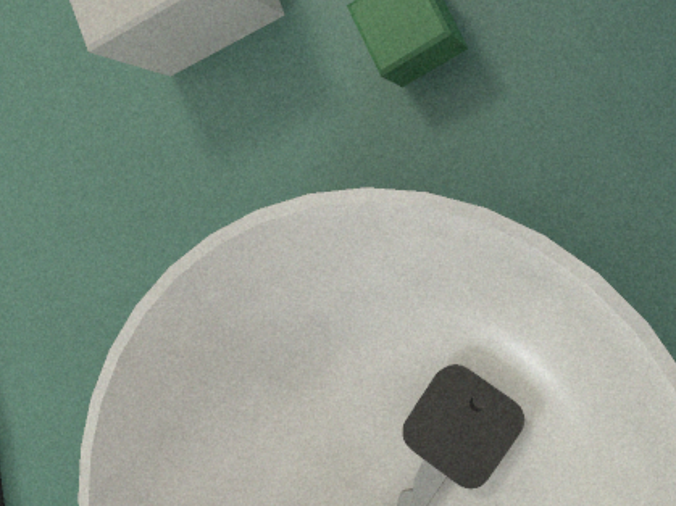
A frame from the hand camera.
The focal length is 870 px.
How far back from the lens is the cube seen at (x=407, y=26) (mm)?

approx. 204 millimetres

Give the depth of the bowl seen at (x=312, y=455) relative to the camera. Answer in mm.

approx. 232 millimetres

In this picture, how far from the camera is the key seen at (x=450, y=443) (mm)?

approx. 214 millimetres

